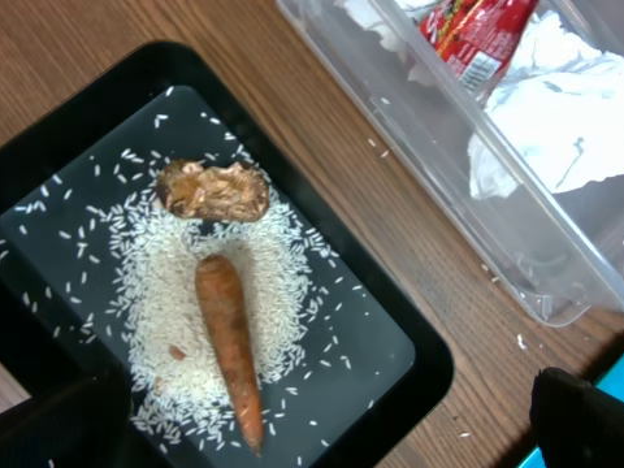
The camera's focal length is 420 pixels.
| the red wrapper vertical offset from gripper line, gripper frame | 0.074 meters up |
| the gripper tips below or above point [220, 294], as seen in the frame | below |
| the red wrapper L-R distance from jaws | 0.093 meters to the right |
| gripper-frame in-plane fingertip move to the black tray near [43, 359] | 0.167 meters to the left, 0.099 meters down |
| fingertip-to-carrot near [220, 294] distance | 0.159 meters |
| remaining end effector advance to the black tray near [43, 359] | 0.115 meters |
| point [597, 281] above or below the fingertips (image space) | above |
